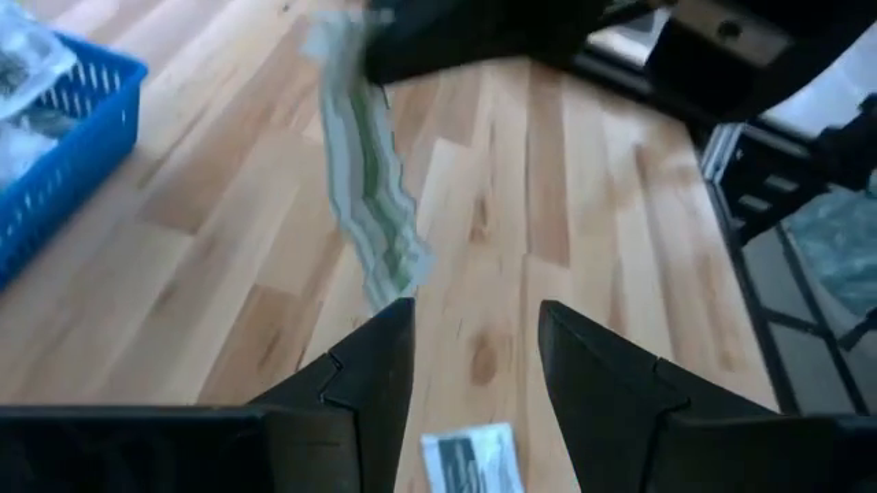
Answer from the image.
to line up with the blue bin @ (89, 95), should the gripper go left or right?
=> left
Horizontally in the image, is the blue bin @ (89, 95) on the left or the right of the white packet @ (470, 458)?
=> left
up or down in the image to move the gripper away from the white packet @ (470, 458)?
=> up
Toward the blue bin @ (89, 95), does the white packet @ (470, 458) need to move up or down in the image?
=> up
